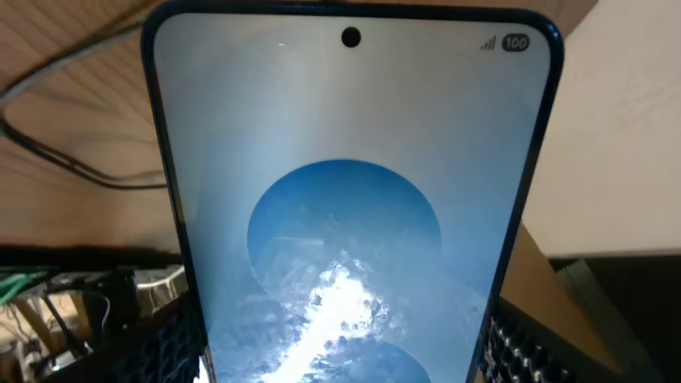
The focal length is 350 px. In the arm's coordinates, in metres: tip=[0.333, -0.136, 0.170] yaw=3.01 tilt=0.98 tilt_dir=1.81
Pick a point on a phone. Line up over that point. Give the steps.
Phone: pixel (351, 116)
Spot straight below the gripper: (339, 314)
Error right in the image ≈ 0.021 m
Error up in the image ≈ 0.037 m
Image right, in the arm's axes = (cos(yaw), sin(yaw)) = (cos(3.01), sin(3.01)) = (-0.991, 0.131)
Image up, in the arm's axes = (-sin(yaw), cos(yaw)) = (-0.131, -0.991)
Move = error right × image right + error up × image up = 0.021 × (-0.991, 0.131) + 0.037 × (-0.131, -0.991) = (-0.026, -0.034) m
Target = tip + move = (0.333, -0.136) + (-0.026, -0.034) = (0.307, -0.170) m
Distance to move = √((-0.026)² + (-0.034)²) = 0.043 m
Already lined up (within 0.02 m)? 0.043 ≥ 0.02, so no
